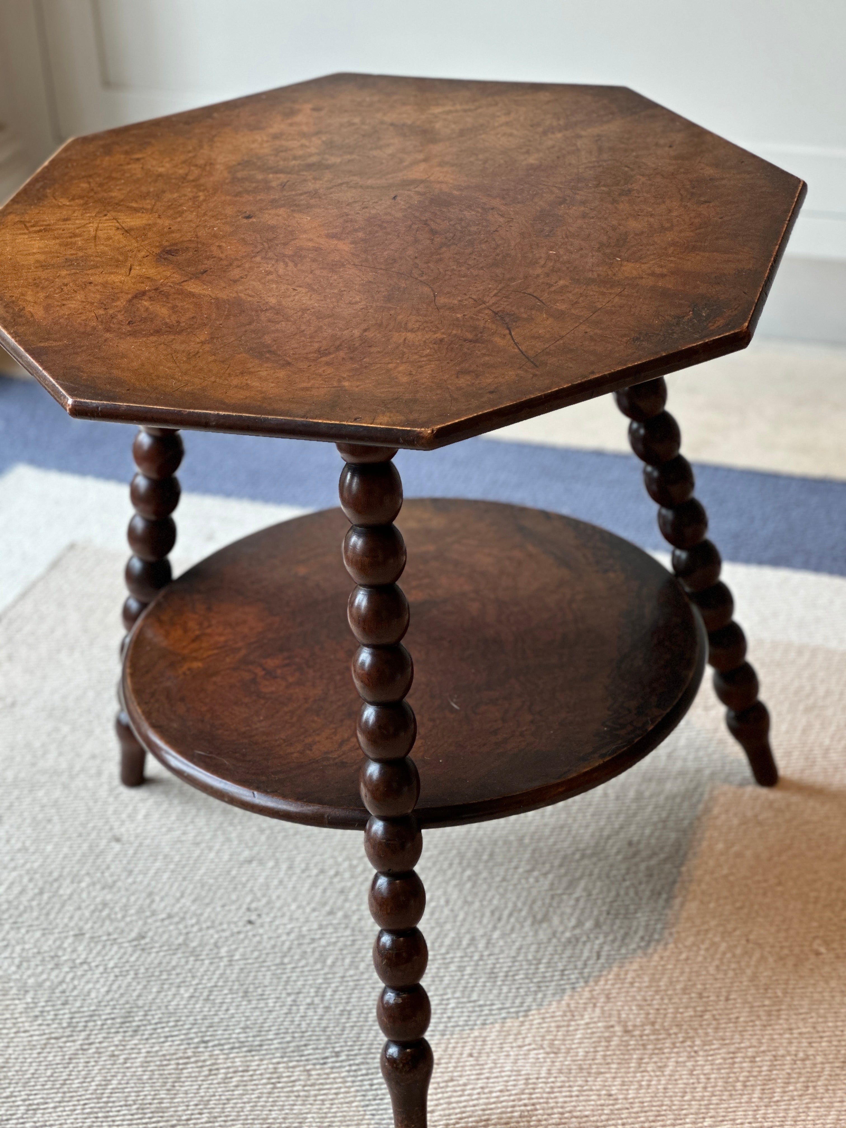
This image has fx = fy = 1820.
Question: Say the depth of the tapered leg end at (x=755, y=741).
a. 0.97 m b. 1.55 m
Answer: b

